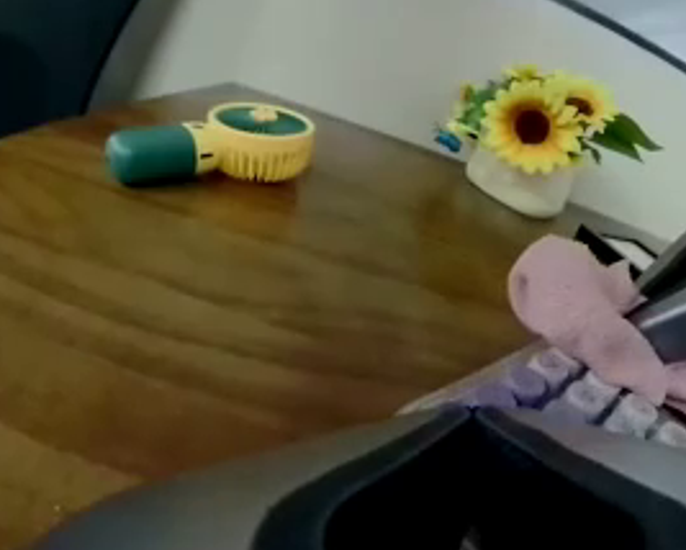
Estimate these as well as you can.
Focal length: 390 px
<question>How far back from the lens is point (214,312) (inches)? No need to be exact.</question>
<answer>Depth: 7 inches.</answer>
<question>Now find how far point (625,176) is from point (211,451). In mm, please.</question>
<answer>About 609 millimetres.</answer>
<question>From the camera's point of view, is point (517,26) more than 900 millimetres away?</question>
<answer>no</answer>
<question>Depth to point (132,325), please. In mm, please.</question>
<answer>Estimated at 162 millimetres.</answer>
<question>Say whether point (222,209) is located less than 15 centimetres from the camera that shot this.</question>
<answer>no</answer>
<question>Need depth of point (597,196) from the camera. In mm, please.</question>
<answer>495 millimetres, roughly.</answer>
